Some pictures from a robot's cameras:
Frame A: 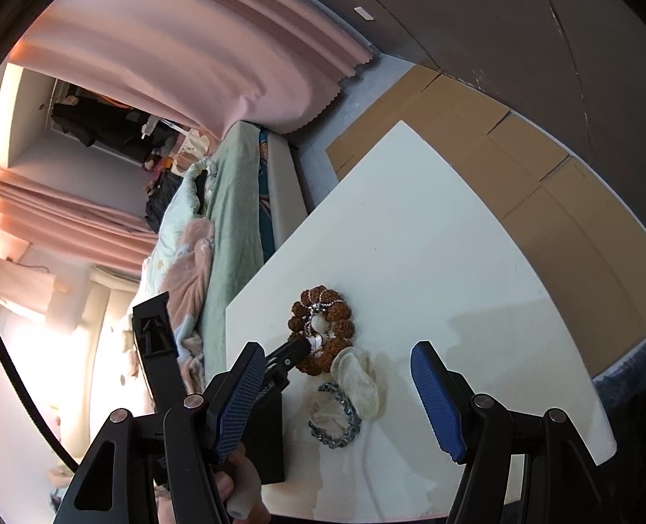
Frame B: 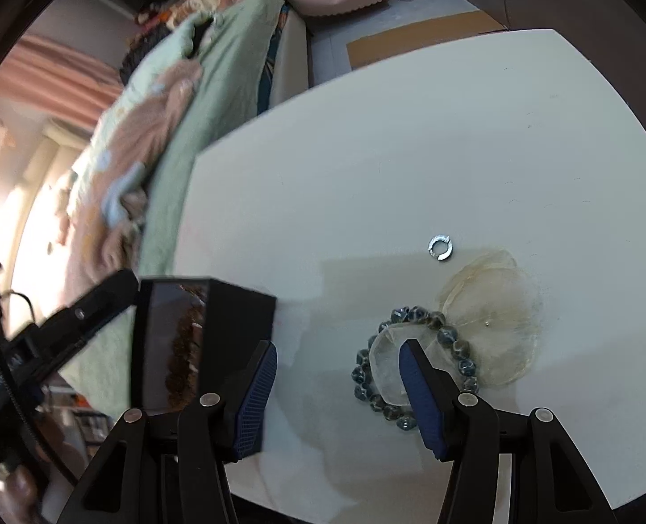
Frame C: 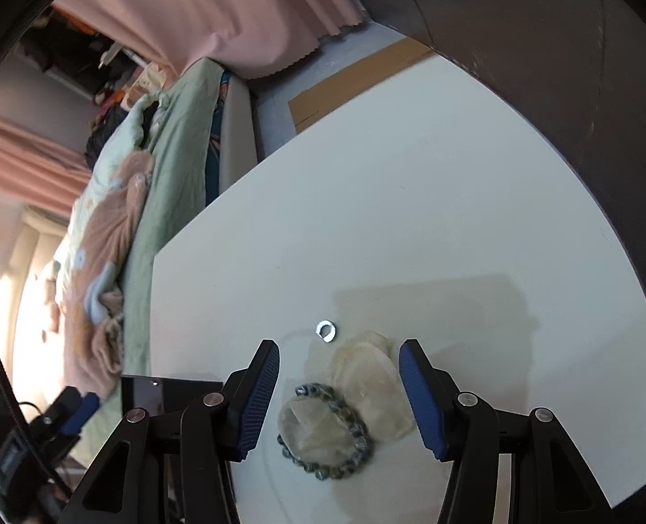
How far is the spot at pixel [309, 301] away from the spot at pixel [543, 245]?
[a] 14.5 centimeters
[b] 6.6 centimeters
a
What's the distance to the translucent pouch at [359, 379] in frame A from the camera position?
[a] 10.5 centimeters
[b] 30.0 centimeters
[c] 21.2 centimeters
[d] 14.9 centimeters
c
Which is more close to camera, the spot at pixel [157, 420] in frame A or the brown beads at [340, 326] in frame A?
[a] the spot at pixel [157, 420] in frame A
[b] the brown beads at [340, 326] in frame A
a
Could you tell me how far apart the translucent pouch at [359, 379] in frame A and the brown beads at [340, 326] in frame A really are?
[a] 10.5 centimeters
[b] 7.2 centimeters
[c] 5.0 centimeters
c
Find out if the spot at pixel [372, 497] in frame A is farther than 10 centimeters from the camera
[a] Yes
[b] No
a
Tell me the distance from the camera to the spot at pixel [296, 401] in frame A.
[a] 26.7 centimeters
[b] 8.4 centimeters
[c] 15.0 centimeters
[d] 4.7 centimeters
a
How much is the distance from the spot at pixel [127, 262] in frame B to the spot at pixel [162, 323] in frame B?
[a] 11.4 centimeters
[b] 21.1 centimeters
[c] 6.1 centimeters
b
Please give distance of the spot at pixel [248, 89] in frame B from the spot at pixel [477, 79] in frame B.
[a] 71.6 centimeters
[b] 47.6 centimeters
b
